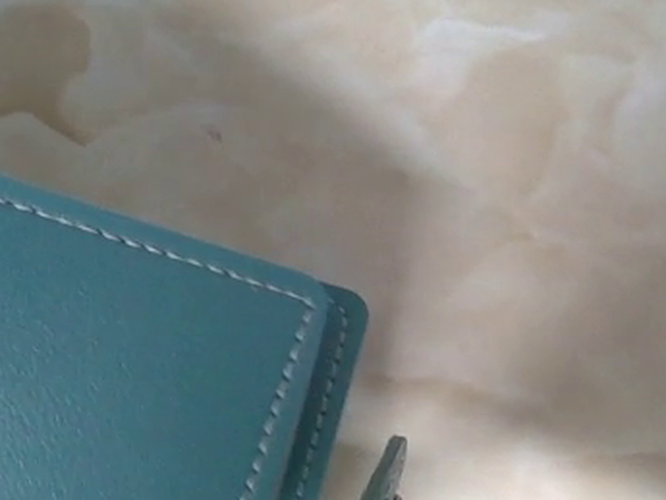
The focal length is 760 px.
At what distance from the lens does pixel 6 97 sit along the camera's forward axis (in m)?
0.172

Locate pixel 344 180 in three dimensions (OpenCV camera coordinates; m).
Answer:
(0.002, -0.013, 0.147)

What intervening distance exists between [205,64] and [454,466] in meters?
0.093

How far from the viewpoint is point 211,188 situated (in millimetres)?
156

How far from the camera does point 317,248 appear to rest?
0.149m

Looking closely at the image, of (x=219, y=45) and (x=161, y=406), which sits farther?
(x=219, y=45)

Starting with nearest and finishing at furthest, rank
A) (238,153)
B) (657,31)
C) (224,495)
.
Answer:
(224,495) → (657,31) → (238,153)

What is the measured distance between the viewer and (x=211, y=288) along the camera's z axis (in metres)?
0.103

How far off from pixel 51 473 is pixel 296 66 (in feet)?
0.287

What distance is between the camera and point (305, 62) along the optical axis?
150 millimetres

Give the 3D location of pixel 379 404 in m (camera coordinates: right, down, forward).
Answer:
(0.009, 0.030, 0.144)

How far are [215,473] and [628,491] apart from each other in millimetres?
76

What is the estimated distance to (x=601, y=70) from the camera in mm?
133

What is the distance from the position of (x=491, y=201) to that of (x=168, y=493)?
0.076 m

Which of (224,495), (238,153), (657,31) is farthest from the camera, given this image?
(238,153)

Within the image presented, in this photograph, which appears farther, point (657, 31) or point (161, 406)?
point (657, 31)

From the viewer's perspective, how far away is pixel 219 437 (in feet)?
0.329

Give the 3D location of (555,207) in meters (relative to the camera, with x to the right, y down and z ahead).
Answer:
(0.039, -0.007, 0.135)

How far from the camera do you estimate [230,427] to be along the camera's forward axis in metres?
0.100

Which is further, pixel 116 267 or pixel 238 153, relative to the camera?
pixel 238 153

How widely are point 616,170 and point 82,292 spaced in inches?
3.53

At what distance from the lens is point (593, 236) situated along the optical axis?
5.22 inches
